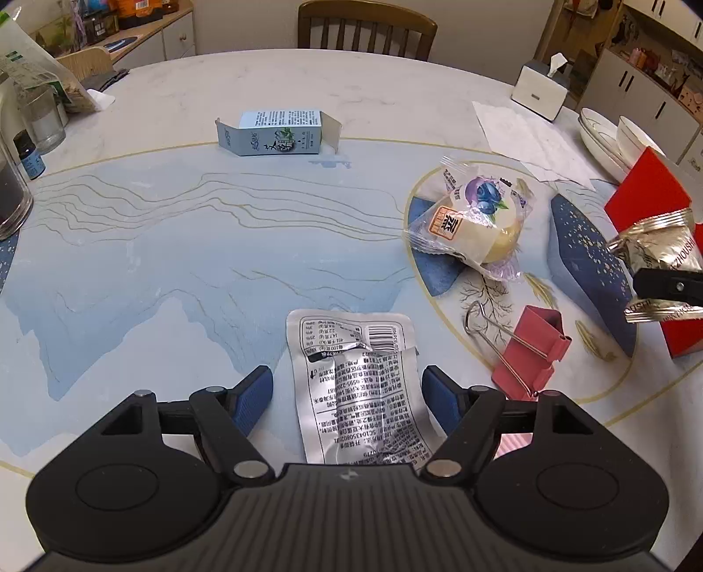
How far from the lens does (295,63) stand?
15.51 inches

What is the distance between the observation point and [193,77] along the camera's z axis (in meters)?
0.36

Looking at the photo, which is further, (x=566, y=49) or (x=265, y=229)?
(x=566, y=49)

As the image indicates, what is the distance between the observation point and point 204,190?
9.17 inches

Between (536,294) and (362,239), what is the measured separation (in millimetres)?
136

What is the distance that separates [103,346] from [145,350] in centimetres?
3.2

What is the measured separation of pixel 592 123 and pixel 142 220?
625 millimetres

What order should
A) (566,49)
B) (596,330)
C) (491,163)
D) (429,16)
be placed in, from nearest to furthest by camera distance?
(596,330) → (491,163) → (429,16) → (566,49)

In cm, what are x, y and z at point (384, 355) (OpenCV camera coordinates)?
(2.0, 3.4, 17.8)

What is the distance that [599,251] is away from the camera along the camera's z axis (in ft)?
0.85

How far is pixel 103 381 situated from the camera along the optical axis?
147 millimetres

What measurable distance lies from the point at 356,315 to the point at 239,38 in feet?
3.77

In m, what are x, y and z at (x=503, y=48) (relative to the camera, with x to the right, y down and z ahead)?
(0.605, -0.952, 0.910)

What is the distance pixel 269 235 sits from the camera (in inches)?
8.48

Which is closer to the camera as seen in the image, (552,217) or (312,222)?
(312,222)

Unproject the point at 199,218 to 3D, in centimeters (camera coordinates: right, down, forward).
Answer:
(-10.7, -5.4, 21.7)

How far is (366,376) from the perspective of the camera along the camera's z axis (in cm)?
17.0

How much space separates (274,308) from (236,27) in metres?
1.13

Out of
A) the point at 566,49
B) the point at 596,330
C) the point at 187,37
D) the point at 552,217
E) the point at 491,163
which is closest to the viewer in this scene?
the point at 596,330

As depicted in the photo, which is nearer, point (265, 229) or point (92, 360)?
point (92, 360)

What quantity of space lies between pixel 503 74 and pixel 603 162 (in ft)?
3.27

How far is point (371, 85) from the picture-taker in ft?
1.21

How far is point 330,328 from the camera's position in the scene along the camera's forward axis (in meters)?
0.18
